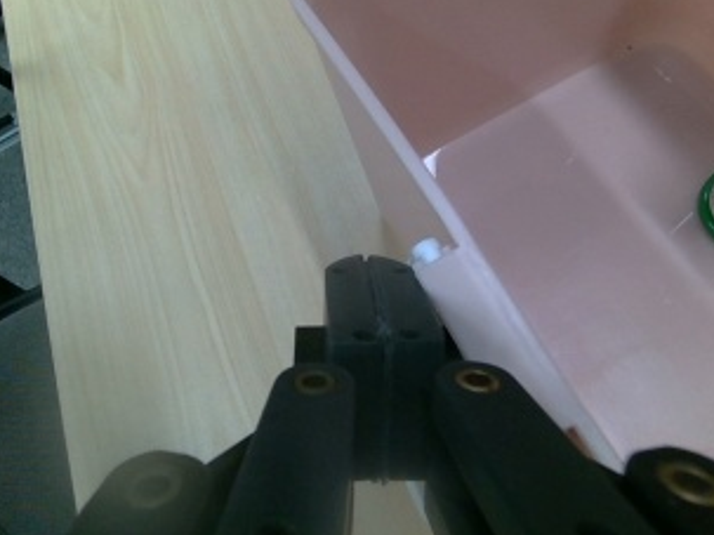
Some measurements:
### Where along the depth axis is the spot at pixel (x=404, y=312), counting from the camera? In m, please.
0.091 m

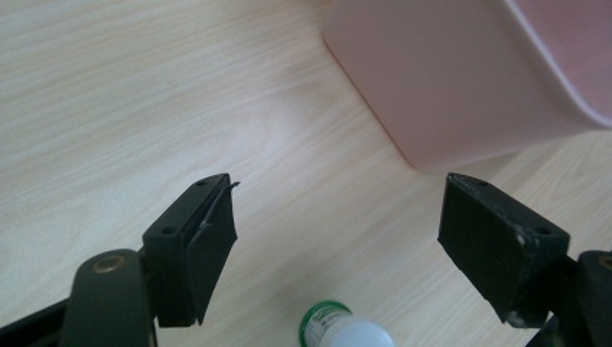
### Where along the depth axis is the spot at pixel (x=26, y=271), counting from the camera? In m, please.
0.169 m

